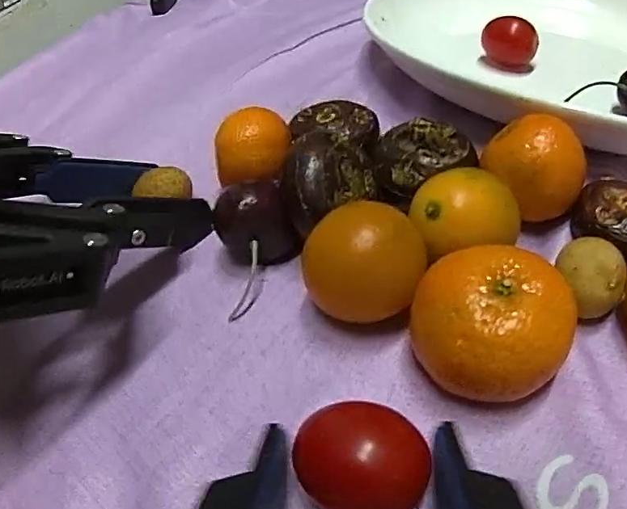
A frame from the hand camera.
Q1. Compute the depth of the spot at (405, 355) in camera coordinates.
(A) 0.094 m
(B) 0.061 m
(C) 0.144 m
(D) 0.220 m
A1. (C) 0.144 m

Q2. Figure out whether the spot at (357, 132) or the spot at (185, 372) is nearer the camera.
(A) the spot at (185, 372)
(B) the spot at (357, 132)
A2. (A) the spot at (185, 372)

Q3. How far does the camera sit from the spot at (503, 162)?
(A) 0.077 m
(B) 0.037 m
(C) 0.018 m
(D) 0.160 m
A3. (D) 0.160 m

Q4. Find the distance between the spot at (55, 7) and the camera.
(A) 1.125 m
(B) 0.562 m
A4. (A) 1.125 m

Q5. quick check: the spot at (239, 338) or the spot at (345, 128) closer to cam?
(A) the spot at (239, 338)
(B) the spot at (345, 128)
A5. (A) the spot at (239, 338)

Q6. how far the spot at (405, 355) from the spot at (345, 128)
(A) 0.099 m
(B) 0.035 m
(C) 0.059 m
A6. (A) 0.099 m

